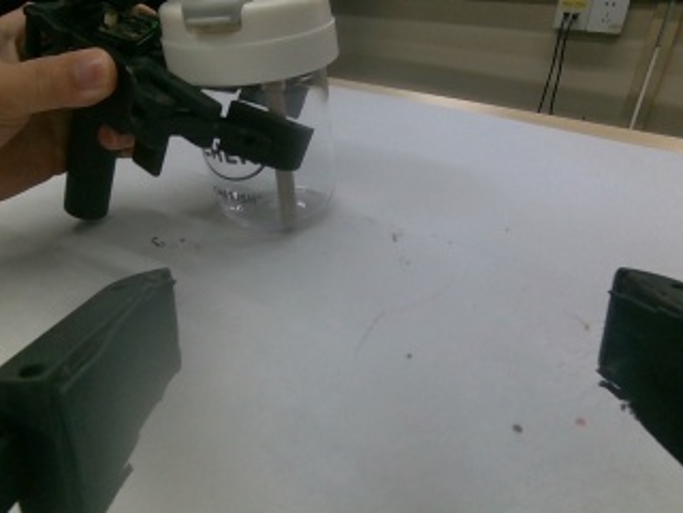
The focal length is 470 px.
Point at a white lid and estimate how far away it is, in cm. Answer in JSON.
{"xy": [235, 41], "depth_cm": 19.3}
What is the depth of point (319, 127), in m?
0.235
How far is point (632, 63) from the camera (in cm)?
124.0
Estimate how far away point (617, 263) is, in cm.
22.9
